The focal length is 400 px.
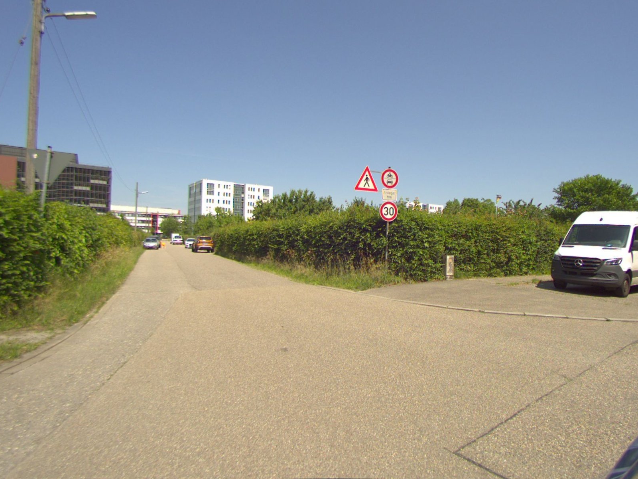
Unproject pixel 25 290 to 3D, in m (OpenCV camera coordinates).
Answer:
(-5.09, 0.85, 7.14)

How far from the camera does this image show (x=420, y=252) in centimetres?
1251

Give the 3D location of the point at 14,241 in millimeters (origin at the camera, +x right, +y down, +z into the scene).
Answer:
(-4874, 31, 6593)

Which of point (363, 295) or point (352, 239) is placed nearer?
point (363, 295)

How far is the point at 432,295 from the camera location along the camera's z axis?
31.5 ft

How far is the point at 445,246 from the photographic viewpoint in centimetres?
1322

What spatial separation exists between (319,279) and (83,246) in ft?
22.2

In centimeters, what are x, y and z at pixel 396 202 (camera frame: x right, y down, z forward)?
(239, -112, 1214)

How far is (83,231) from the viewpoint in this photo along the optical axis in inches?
441

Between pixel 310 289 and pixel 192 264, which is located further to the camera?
pixel 192 264

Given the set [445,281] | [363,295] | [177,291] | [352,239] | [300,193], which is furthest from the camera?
[300,193]

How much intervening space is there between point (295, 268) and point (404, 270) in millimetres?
5122

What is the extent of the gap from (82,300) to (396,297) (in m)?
6.57

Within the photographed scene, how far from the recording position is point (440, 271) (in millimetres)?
13322

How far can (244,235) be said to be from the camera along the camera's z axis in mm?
25275

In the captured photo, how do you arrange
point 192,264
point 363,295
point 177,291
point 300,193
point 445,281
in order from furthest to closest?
point 300,193 > point 192,264 > point 445,281 > point 177,291 > point 363,295

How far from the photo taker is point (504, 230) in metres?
15.0

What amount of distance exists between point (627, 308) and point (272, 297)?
26.2 ft

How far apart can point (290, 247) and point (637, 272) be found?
1242 centimetres

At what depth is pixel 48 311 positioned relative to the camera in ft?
21.9

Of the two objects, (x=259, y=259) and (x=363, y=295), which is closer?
(x=363, y=295)

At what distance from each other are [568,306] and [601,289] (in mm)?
4916

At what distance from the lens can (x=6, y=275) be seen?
654 cm
